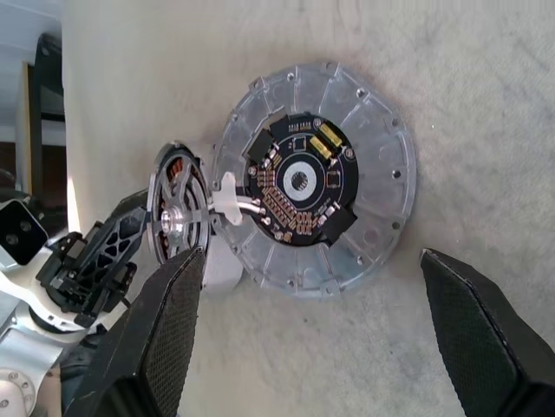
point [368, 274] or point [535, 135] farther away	point [368, 274]
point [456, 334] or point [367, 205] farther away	point [367, 205]
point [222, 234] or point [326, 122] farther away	point [222, 234]
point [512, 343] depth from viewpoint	65 millimetres
